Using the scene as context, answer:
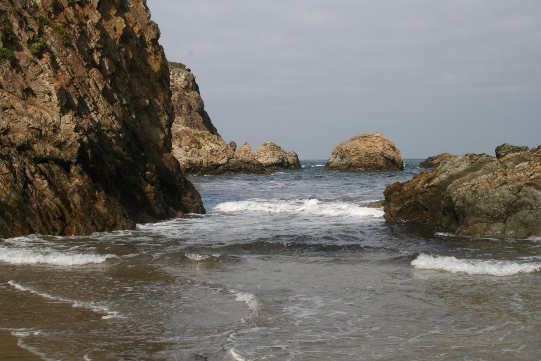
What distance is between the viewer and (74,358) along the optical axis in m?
5.13

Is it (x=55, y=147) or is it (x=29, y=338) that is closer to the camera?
(x=29, y=338)

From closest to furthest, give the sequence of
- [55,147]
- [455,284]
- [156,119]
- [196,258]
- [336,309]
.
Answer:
[336,309] → [455,284] → [196,258] → [55,147] → [156,119]

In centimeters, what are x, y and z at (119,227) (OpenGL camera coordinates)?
(-435, -137, -1438)

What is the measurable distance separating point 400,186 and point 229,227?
6203 mm

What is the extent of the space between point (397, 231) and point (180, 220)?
7.44 m

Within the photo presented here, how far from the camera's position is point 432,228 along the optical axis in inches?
595

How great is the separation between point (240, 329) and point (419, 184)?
1196cm

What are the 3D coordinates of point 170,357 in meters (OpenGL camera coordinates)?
(-1.05, -1.85, -5.21)

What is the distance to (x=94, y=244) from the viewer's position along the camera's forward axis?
12086mm

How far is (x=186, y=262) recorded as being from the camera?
34.0 ft

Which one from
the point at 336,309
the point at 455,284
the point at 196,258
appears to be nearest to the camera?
the point at 336,309

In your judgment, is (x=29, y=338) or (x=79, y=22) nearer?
(x=29, y=338)

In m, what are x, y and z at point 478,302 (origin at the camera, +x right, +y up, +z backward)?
(3.05, -1.78, -7.29)

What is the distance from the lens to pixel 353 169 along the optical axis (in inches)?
2608

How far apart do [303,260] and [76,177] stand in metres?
6.75

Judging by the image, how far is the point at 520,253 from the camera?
35.7ft

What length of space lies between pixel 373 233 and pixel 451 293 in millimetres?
6661

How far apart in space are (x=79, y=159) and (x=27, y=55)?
3.37 m

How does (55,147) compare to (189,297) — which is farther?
(55,147)

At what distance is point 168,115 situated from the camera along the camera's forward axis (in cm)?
1970

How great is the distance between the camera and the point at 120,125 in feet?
51.6

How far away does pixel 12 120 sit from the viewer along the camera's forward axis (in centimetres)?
1279
